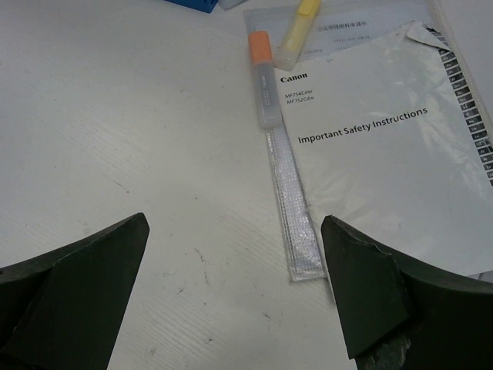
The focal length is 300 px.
Query: How far must I translate sideways so my jaws align with the booklet?
[A] left by 15.0 cm
[B] right by 15.0 cm
Result: B
Query: Figure out whether the yellow highlighter lies left or right of the hand.
[A] right
[B] left
Result: A
Query: What forward distance along the gripper's axis separates the fingertips from the booklet?
[A] 15.2 cm
[B] 25.0 cm
Result: A
